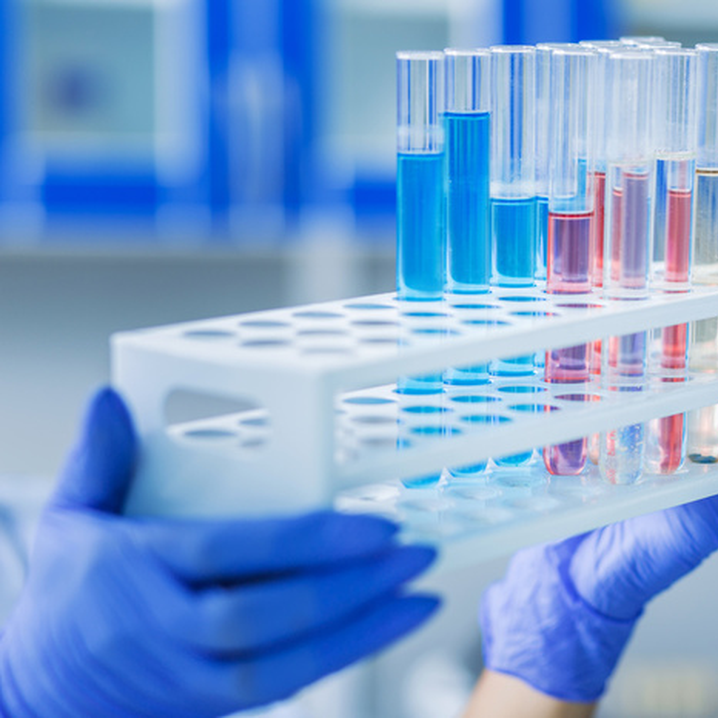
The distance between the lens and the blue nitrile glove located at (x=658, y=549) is 760mm.
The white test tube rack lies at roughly 626mm from the camera.
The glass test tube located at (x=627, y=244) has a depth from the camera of 692mm.
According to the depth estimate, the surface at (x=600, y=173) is 697mm from the camera.
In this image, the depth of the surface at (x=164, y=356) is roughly 610mm.
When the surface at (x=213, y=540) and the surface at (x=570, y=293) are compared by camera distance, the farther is the surface at (x=570, y=293).
